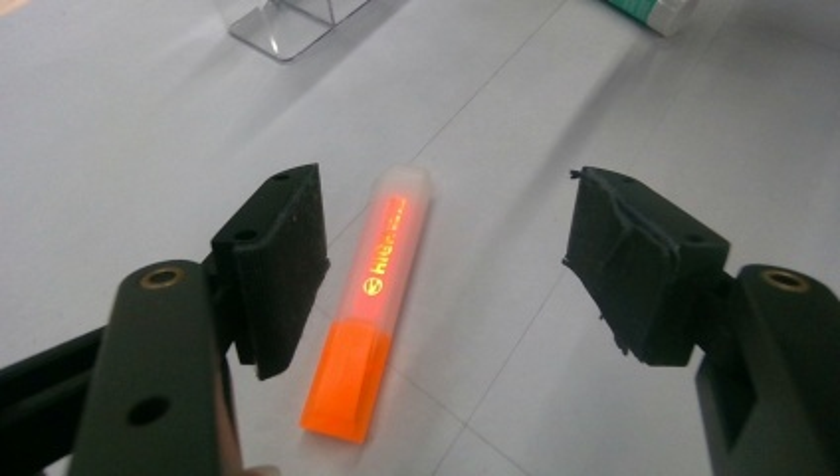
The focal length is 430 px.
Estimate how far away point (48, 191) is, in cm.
21.7
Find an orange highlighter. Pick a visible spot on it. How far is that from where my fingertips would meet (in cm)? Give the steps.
Where the fingertips would meet: pixel (439, 219), depth ≈ 10.8 cm
Orange highlighter: pixel (383, 298), depth ≈ 17.2 cm
Forward = object depth - fingertip depth = 17.2 - 10.8 = 6.4 cm
Right of the fingertips ≈ -1.9 cm
Down from the fingertips ≈ 2.9 cm
Distance = sqrt(forward^2 + right^2 + down^2) = sqrt(6.4^2 + (-1.9)^2 + 2.9^2) = 7.3 cm
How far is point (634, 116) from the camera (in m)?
0.232
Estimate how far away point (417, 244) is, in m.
0.191
